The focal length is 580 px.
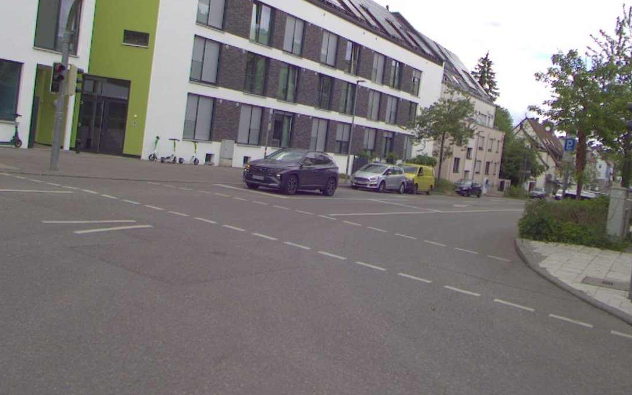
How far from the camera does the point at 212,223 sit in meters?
10.3

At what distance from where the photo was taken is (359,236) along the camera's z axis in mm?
11603

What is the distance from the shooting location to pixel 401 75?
163 feet

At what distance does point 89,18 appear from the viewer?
79.3ft

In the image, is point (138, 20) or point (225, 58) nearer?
point (138, 20)

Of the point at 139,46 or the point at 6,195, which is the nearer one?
the point at 6,195

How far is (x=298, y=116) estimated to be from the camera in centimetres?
3775

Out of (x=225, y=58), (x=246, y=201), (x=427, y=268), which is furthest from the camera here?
(x=225, y=58)

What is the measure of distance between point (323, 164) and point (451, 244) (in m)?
9.85

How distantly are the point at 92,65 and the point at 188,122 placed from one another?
5438mm

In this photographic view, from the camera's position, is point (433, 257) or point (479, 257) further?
point (479, 257)

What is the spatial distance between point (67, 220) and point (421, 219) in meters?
11.1

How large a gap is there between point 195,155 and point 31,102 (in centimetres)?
842

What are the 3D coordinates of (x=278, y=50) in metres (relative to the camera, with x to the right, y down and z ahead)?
(-2.31, -8.71, 34.98)

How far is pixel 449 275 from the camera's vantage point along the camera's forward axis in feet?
29.3

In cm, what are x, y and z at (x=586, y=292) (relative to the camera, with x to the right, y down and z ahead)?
(425, 142, 918)

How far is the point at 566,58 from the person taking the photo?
17.1 metres

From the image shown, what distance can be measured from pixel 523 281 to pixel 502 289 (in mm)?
1303

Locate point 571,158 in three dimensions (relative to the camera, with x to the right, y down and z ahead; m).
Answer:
(8.26, -1.23, 18.58)

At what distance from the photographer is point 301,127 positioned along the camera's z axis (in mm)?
38202

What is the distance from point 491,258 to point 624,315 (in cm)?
380

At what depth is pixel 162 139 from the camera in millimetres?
28649

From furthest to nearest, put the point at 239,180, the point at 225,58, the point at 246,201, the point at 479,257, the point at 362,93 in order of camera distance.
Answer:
the point at 362,93, the point at 225,58, the point at 239,180, the point at 246,201, the point at 479,257
